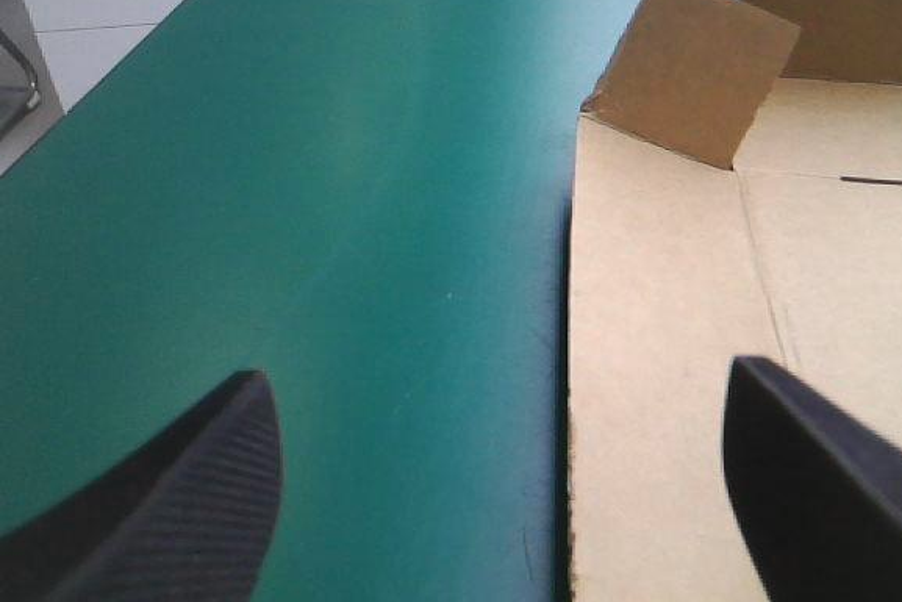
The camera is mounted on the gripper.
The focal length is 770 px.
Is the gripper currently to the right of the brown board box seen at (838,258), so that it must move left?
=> No.
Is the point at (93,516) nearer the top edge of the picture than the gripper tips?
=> No.
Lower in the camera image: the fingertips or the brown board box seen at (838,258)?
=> The fingertips.
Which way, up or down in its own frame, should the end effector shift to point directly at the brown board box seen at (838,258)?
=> Down.
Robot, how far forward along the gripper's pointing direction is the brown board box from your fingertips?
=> ~24.6 cm.
